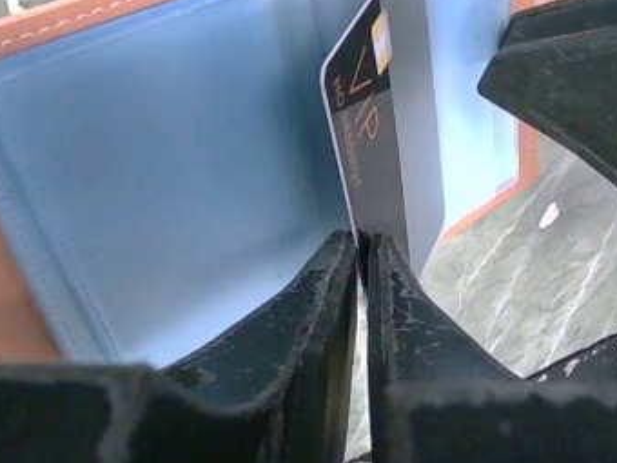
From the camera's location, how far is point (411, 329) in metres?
0.09

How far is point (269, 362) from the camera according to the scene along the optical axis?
8.2 cm

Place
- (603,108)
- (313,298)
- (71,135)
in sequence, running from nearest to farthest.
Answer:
(313,298), (71,135), (603,108)

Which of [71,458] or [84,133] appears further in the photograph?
[84,133]

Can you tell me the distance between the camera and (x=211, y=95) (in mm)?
146

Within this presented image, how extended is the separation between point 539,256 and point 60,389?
238mm

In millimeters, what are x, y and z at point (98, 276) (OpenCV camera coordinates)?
(-42, 9, 150)

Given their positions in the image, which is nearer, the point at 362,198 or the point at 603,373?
the point at 362,198

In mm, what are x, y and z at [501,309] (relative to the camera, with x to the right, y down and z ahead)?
(69, 28, 252)

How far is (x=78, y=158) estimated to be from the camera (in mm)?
137

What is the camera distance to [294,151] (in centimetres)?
16.0

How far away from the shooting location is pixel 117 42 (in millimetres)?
132

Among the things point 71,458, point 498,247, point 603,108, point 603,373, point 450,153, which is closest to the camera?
point 71,458

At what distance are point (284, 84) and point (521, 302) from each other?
0.480ft

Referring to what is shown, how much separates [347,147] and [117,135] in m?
0.04

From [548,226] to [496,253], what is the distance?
0.090 feet

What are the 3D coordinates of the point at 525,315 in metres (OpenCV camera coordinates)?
(0.081, 0.031, 0.263)

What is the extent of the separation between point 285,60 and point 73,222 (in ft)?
0.17

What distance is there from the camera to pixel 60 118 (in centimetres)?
13.2

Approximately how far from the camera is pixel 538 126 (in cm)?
16.6

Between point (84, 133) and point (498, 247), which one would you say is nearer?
point (84, 133)

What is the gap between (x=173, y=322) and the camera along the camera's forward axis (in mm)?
163
